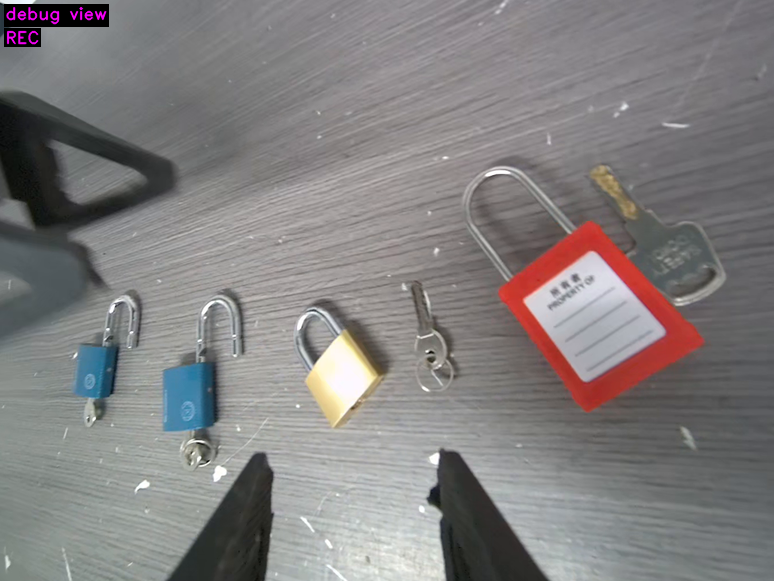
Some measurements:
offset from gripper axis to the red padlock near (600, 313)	right: 7.9 cm, up: 1.6 cm
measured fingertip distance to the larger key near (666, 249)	12.4 cm
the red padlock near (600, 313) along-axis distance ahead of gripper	3.9 cm
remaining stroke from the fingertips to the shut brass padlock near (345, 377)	7.3 cm
